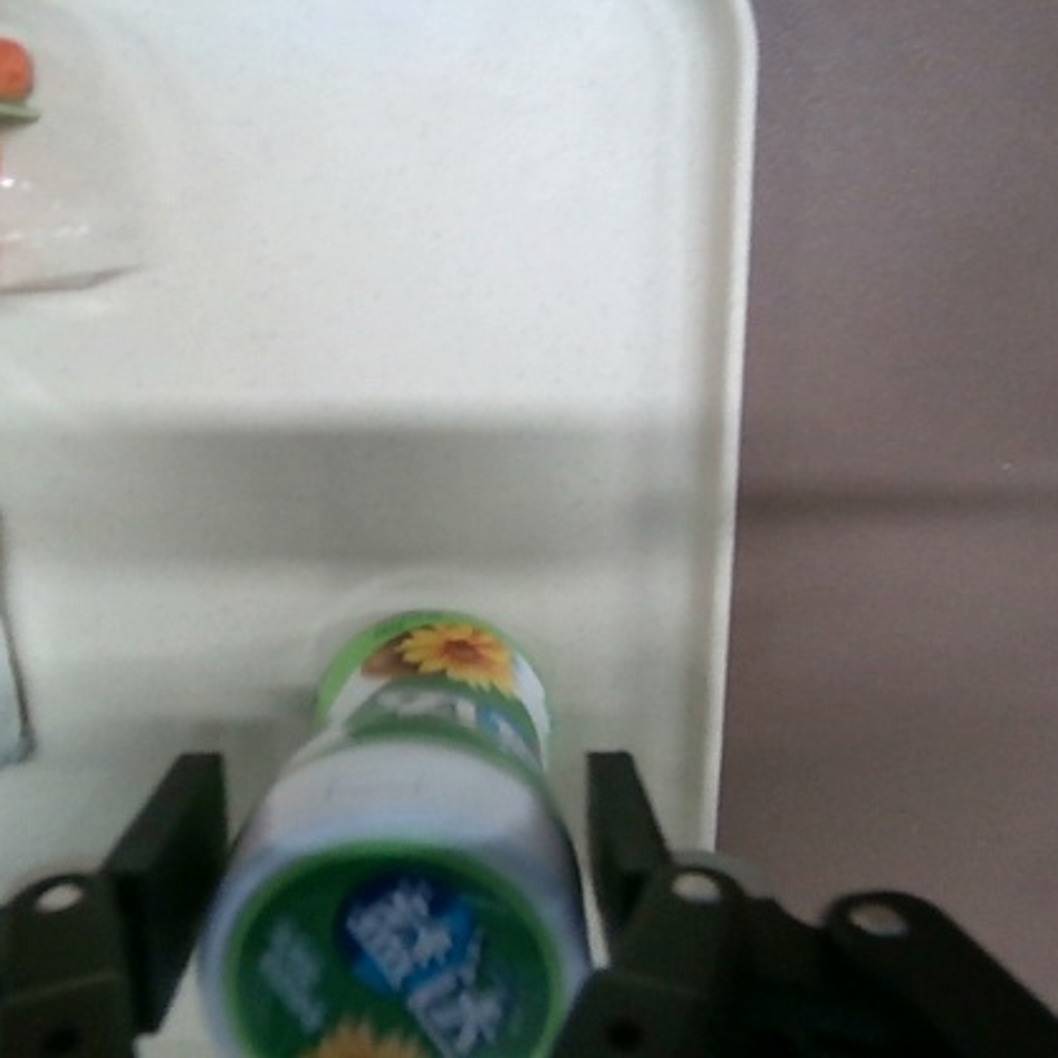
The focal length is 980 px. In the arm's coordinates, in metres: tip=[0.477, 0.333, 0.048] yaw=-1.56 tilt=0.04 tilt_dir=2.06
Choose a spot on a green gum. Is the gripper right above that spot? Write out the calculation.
Green gum: pixel (412, 854)
Going straight down, the gripper lands at: (412, 787)
Gap right in the image: about 0.003 m
Gap up in the image: about 0.006 m (measured parallel to the ground, though from here the point appears below the landing spot)
Image right, in the arm's axes = (cos(yaw), sin(yaw)) = (cos(-1.56), sin(-1.56)) = (0.011, -1.000)
Image up, in the arm's axes = (-sin(yaw), cos(yaw)) = (1.000, 0.011)
Move = gap right * image right + gap up * image up = 0.003 * (0.011, -1.000) + 0.006 * (1.000, 0.011) = (0.006, -0.003) m
Goal = tip + move = (0.477, 0.333) + (0.006, -0.003) = (0.483, 0.330) m
Length of the move = sqrt(0.006^2 + (-0.003)^2) = 0.007 m
Lined up (within 0.02 m)? 0.007 < 0.02, so yes
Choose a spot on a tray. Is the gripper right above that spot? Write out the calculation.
Tray: pixel (412, 225)
Going straight down, the gripper lands at: (412, 787)
Gap right in the image: about -0.003 m
Gap up in the image: about 0.092 m
Image right, in the arm's axes = (cos(yaw), sin(yaw)) = (cos(-1.56), sin(-1.56)) = (0.011, -1.000)
Image up, in the arm's axes = (-sin(yaw), cos(yaw)) = (1.000, 0.011)
Move = gap right * image right + gap up * image up = -0.003 * (0.011, -1.000) + 0.092 * (1.000, 0.011) = (0.092, 0.004) m
Goal = tip + move = (0.477, 0.333) + (0.092, 0.004) = (0.569, 0.337) m
Length of the move = sqrt(0.092^2 + 0.004^2) = 0.092 m
Lined up (within 0.02 m)? 0.092 >= 0.02, so no
